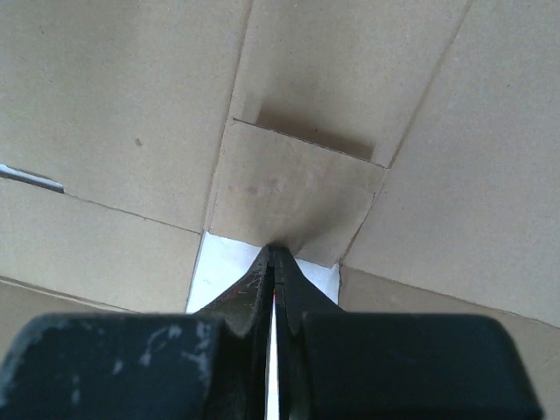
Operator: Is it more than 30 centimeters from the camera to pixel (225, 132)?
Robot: No
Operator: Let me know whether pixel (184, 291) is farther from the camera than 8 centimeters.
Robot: Yes
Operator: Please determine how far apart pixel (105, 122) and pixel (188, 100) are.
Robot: Around 3.4 centimeters
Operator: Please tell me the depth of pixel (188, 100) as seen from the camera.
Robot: Around 12.0 centimeters
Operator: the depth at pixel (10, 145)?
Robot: Around 13.5 centimeters
